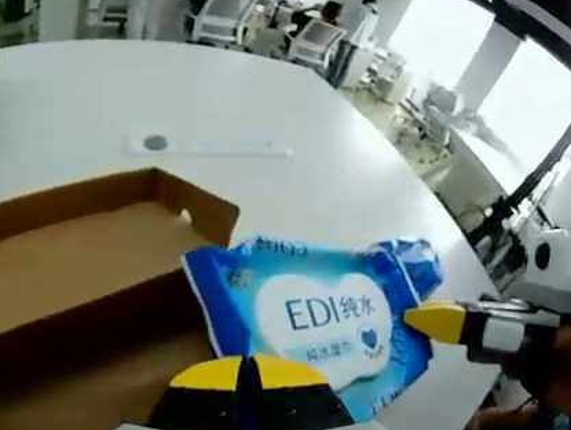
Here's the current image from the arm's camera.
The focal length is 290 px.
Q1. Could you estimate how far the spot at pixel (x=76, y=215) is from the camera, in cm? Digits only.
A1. 26.5

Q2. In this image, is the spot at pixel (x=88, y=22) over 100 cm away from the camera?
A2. yes

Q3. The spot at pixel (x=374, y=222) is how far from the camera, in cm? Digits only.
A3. 51.7

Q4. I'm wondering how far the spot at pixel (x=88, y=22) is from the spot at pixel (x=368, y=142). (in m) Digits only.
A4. 3.134

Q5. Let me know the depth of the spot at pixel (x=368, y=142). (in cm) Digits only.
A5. 76.6

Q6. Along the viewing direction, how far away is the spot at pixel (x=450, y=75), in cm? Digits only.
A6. 383.5

